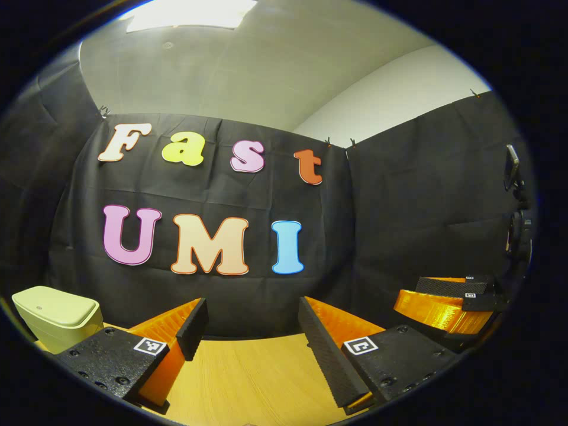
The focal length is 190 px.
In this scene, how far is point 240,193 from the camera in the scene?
853 millimetres

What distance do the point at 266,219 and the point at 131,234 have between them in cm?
63.2

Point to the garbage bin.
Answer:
(57, 317)

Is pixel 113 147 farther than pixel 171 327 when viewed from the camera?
Yes

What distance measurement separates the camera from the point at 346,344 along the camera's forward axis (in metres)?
0.067

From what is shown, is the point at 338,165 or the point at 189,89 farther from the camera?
the point at 189,89

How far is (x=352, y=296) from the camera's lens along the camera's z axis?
0.809 meters

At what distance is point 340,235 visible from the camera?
0.886m

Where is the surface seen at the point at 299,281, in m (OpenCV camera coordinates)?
(0.077, 0.356, 0.803)

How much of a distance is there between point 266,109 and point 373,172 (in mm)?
1469

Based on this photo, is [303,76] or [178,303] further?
[303,76]

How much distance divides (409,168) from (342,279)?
0.715 metres

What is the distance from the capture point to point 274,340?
604 mm

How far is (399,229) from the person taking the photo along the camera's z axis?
77.4 cm

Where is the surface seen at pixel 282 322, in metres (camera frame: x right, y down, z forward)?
(0.014, 0.589, 0.750)

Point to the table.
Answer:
[244,379]

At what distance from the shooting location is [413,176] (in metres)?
0.760

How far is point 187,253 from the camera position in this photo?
68.8 cm

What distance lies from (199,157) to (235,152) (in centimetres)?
18.8
